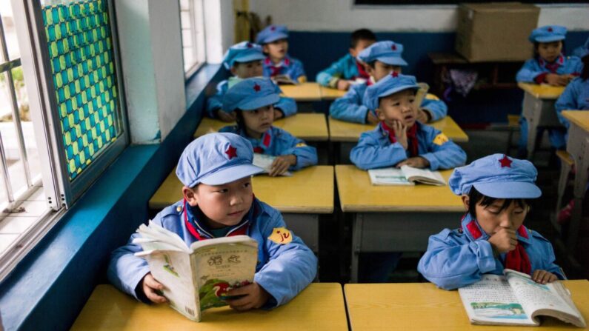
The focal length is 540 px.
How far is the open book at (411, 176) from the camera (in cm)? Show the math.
Edges: (369, 175), (442, 175)
Physical size ~ 35.0 cm
Apparent size = 442 - 369 = 73 px
Depth = focal length * physical size / apparent size = 540 * 35.0 / 73 = 258.9 cm
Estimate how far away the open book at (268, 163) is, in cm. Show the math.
Edges: (254, 153), (291, 175)
Physical size ~ 21.5 cm
Apparent size = sqrt((291 - 254)**2 + (175 - 153)**2) = 43 px
Depth = focal length * physical size / apparent size = 540 * 21.5 / 43 = 270.0 cm
